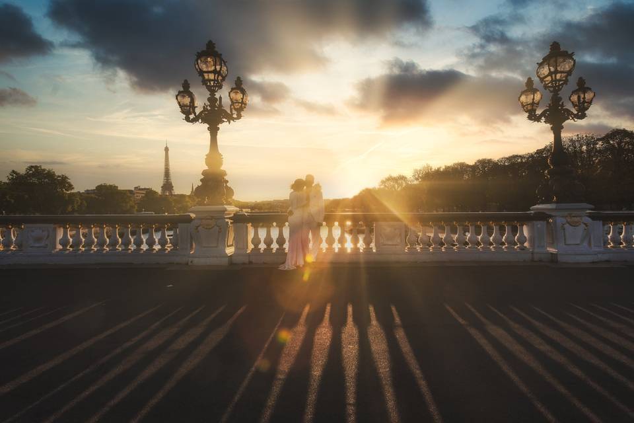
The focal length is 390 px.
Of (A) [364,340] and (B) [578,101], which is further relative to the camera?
(B) [578,101]

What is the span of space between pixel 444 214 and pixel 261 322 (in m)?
7.02

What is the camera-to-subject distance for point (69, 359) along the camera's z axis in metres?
4.00

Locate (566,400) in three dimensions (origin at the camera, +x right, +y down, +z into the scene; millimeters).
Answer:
(2022, 1530, 3125)

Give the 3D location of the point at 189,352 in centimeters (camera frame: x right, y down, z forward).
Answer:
(-137, 152, 416)

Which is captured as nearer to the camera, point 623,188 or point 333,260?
point 333,260

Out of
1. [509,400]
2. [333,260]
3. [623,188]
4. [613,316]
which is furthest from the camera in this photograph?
[623,188]

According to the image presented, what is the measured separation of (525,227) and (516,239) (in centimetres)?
50

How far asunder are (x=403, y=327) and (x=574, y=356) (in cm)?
182

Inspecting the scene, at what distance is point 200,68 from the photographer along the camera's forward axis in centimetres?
1048

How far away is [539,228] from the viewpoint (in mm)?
10742

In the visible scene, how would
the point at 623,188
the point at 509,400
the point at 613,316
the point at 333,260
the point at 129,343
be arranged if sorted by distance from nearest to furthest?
the point at 509,400, the point at 129,343, the point at 613,316, the point at 333,260, the point at 623,188

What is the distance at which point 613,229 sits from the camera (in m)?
10.9

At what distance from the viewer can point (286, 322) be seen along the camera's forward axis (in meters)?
5.18

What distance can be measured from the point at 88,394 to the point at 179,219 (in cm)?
766

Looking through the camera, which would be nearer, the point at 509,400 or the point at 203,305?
the point at 509,400

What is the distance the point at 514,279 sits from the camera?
8133mm

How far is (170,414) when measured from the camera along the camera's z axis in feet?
9.71

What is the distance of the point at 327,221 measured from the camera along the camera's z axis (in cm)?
1064

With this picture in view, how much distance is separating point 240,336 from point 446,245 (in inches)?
304

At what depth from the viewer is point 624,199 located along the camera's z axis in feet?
180

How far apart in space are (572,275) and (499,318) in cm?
452

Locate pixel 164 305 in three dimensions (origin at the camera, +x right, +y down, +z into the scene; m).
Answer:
(-2.42, 1.48, 6.14)
